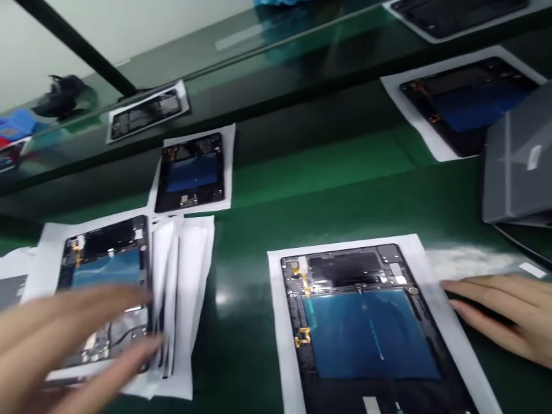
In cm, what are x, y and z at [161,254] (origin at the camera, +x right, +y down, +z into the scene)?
(-16.6, 9.1, 30.7)

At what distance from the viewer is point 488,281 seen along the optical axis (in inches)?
8.02

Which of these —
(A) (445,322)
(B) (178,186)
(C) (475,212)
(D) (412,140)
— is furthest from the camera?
(B) (178,186)

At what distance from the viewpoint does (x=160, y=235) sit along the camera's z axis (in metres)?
0.324

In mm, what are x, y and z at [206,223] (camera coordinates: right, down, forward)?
(-118, 38, 369)

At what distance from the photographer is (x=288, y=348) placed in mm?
251

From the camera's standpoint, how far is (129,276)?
287 mm

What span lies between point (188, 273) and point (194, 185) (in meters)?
0.241

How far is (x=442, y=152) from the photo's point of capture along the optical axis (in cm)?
35.0

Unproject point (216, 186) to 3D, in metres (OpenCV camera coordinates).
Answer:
(-0.118, -0.052, 0.436)

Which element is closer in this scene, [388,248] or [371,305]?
[371,305]

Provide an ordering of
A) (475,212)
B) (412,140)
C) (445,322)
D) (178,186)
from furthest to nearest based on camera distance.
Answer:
(178,186), (412,140), (475,212), (445,322)

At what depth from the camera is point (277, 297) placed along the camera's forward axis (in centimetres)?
28.9

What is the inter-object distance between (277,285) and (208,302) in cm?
11.8

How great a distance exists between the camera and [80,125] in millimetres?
947

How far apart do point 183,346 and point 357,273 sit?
25.0cm

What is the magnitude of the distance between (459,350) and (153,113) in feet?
2.962

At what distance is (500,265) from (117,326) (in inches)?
18.37

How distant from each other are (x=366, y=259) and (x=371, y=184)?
148 mm

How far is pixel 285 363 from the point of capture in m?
0.245

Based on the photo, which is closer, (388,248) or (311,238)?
(388,248)

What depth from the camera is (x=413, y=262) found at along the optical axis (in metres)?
0.272

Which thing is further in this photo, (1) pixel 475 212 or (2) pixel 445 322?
(1) pixel 475 212
